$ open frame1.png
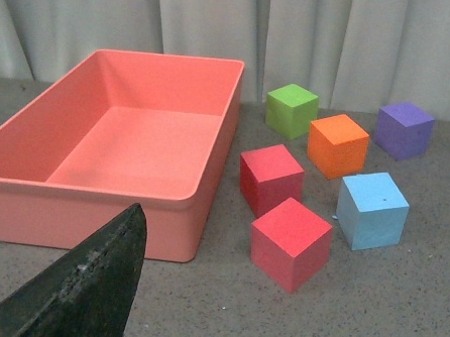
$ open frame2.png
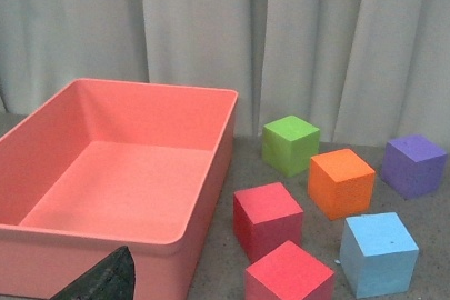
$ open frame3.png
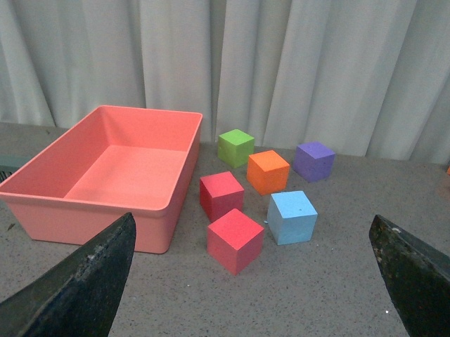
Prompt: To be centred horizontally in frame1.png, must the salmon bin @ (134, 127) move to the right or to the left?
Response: right

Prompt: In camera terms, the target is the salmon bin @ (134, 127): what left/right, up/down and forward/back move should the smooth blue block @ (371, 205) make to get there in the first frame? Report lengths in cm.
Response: left: 32.7, up: 9.3, forward: 21.0

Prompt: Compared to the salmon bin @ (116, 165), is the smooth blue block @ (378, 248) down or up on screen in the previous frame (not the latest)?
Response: down

